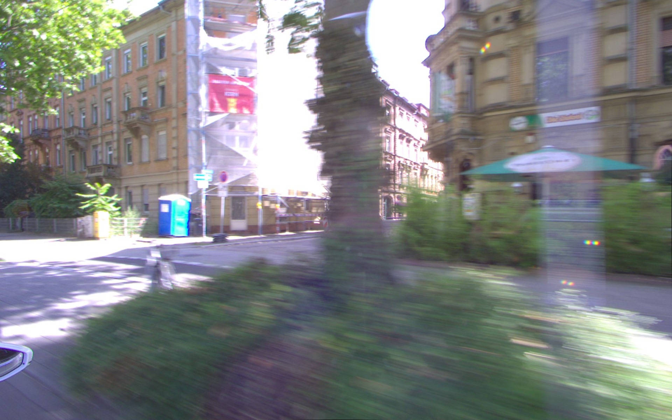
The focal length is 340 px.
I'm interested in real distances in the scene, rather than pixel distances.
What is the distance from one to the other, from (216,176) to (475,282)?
16.3m

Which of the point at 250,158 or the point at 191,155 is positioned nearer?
the point at 191,155

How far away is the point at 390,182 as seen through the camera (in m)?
3.44

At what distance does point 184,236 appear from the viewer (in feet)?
63.5

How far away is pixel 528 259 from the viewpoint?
7704 millimetres

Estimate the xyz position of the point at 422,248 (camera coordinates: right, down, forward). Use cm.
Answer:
(226, 81, 902)

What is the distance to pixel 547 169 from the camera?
344 inches

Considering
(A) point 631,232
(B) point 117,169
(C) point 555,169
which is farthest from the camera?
(B) point 117,169

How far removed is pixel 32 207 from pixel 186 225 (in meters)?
17.2

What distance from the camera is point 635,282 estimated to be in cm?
672

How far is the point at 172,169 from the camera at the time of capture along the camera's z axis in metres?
24.5

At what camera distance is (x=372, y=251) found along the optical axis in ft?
9.96

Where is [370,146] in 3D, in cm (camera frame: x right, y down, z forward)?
(31, -61, 311)

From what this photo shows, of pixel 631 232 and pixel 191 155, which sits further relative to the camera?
pixel 191 155

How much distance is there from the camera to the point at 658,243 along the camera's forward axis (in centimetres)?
664

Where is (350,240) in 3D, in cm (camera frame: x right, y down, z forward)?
(13, 21, 304)

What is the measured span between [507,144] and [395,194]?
11.2 meters

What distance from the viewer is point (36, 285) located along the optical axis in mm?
7063

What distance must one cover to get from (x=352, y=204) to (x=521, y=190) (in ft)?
39.0

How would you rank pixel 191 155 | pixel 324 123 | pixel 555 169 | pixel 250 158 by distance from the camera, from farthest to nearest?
pixel 250 158, pixel 191 155, pixel 555 169, pixel 324 123

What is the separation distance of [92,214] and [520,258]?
2274 cm

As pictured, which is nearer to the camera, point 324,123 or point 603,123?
point 324,123

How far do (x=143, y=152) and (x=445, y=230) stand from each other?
25659 millimetres
